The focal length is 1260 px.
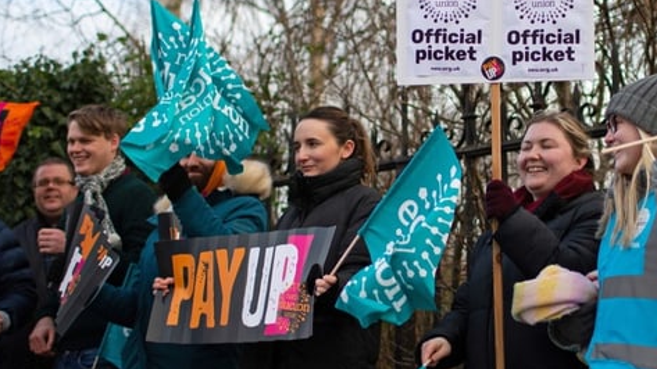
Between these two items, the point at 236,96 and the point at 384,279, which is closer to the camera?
the point at 384,279

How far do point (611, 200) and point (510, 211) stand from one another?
422 millimetres

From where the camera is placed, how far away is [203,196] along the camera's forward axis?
5.55m

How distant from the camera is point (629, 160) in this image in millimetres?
3945

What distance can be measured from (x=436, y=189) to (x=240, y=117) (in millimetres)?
1115

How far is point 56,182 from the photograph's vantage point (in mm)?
6809

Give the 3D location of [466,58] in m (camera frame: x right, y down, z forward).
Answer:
(0.53, -0.49, 4.92)

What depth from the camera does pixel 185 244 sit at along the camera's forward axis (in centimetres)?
519

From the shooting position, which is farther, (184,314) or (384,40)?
(384,40)

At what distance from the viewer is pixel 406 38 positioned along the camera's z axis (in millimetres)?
4939

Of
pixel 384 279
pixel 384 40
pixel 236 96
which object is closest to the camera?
pixel 384 279

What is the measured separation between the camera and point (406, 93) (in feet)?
28.8

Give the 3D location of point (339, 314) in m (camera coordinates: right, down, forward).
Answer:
(0.04, 0.50, 4.86)

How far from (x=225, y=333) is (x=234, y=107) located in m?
0.98

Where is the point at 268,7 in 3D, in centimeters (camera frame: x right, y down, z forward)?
(-75, -222, 1587)

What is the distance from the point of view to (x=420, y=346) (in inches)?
187

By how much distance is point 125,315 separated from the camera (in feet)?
18.3

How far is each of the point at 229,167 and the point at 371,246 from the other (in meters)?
1.04

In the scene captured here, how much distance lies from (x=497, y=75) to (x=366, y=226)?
0.85 meters

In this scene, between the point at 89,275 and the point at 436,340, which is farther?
the point at 89,275

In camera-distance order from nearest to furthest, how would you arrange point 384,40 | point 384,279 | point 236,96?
point 384,279 < point 236,96 < point 384,40

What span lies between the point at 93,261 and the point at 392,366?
7.13 feet

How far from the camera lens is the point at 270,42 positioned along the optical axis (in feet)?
42.0
